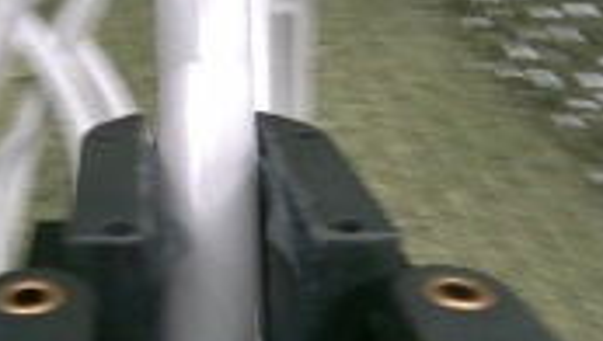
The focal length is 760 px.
The depth of the point at 332,67 is 0.295m.
In this image, the depth of the point at 447,280 is roughly 0.082m.
The point at 134,283 lies at roughly 0.079m from the camera.
